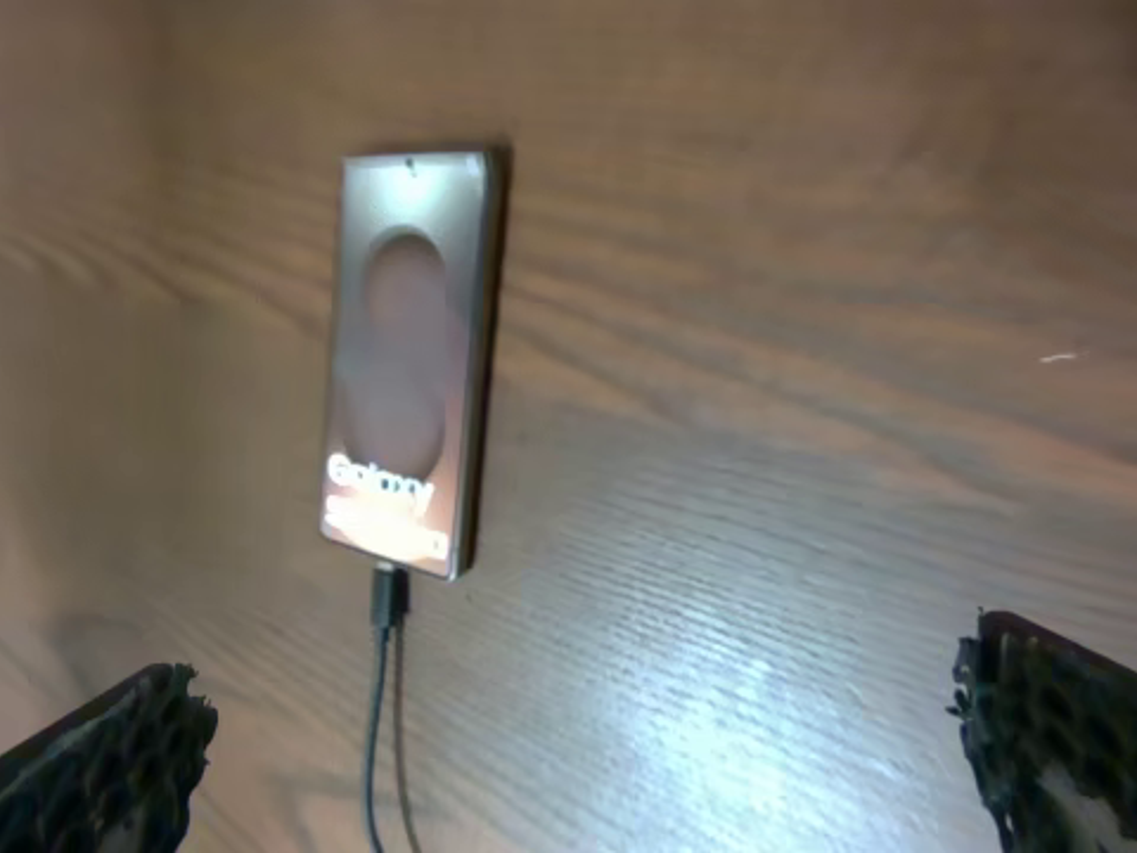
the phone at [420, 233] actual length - 0.161 metres
